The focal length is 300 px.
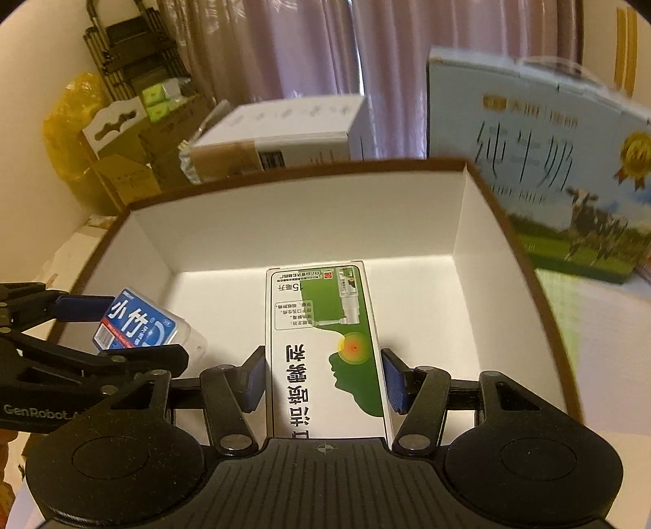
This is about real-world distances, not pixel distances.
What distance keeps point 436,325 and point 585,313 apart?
0.177 meters

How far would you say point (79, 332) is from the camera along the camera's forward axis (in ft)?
0.656

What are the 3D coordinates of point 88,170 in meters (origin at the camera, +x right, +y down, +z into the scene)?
(-1.024, -0.484, 0.954)

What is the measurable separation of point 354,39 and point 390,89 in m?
0.256

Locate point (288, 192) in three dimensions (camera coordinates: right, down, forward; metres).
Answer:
(-0.032, -0.080, 0.263)

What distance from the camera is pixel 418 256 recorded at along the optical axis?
31.4 cm

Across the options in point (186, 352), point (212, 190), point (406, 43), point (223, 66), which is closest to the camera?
point (186, 352)

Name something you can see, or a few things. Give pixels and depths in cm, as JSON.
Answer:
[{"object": "green-and-white medicine carton", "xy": [326, 350], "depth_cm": 13.0}, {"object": "open white-lined storage box", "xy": [513, 240], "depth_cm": 16.7}]

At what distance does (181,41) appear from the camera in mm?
1138

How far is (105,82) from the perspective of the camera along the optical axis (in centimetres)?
91.9

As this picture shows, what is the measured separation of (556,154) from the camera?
0.183m

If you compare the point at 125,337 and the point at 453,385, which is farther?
the point at 125,337

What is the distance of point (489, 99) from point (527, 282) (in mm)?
142

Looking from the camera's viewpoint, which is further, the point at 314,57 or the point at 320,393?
the point at 314,57

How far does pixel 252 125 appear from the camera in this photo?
0.301 meters

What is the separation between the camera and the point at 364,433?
0.109 m

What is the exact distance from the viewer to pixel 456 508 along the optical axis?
3.7 centimetres

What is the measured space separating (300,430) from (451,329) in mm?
192
